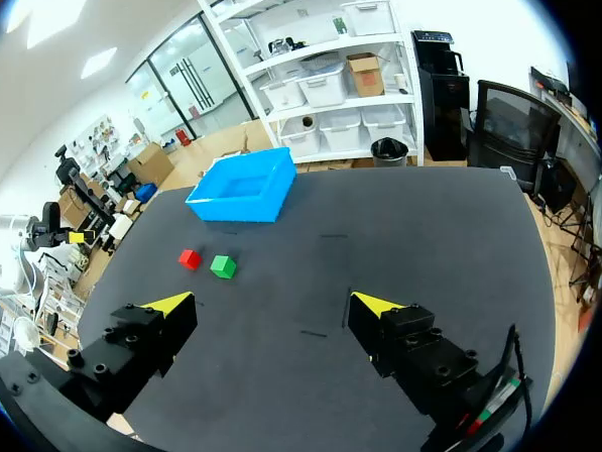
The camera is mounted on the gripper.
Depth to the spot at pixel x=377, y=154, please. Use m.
1.304 m.
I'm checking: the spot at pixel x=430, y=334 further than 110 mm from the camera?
No.
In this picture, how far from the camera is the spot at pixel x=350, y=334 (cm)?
23.7 cm.
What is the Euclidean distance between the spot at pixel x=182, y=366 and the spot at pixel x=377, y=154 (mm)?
1448 mm.
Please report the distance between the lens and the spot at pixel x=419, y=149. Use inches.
50.6 in.
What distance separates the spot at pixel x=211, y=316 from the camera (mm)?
312 mm.
